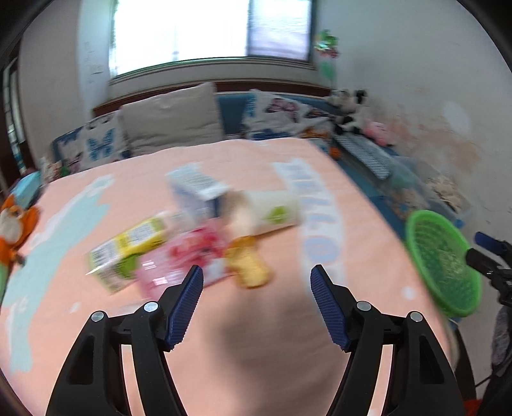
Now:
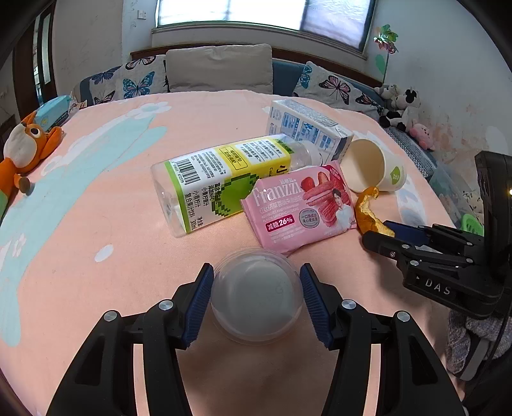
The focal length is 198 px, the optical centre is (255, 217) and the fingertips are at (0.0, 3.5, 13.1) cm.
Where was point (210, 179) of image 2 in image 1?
[110, 262]
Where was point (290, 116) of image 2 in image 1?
[177, 186]
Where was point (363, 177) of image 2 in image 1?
[247, 223]
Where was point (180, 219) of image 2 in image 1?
[105, 285]
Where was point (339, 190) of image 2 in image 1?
[209, 247]
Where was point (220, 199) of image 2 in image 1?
[123, 271]
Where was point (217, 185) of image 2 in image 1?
[116, 264]
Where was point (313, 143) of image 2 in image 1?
[194, 208]
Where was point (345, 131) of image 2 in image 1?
[219, 189]
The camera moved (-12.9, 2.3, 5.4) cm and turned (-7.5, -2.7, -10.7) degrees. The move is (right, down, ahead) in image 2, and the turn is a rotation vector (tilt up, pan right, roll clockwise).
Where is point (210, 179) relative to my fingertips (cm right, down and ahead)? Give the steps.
In image 1: (110, 262)
Lens distortion: too large to triangulate
Estimated depth ≈ 13.1 cm
Right of the camera = (x - centre x) * depth / focal length = (210 - 255) * 13.1 / 198 = -3.0 cm
Down from the camera = (y - centre y) * depth / focal length = (179 - 217) * 13.1 / 198 = -2.5 cm
From the fingertips = (right, down, depth) - fingertips = (-3.0, -2.5, 13.1) - (0.0, 3.5, 13.1) = (-3.0, -6.0, 0.0) cm
Between the fingers? no
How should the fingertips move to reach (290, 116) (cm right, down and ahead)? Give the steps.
In image 1: (177, 186)
Lens distortion: too large to triangulate
Estimated depth ≈ 21.7 cm
Right of the camera ≈ 4.3 cm
Down from the camera ≈ -12.5 cm
From the fingertips = (right, down, depth) - fingertips = (4.3, -12.5, 21.7) - (0.0, 3.5, 13.1) = (4.3, -16.0, 8.6) cm
Between the fingers? no
